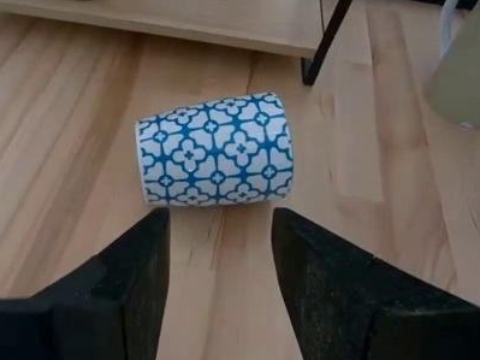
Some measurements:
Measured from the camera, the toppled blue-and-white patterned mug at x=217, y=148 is 26 centimetres away.
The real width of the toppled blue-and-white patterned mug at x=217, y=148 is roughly 7 centimetres.
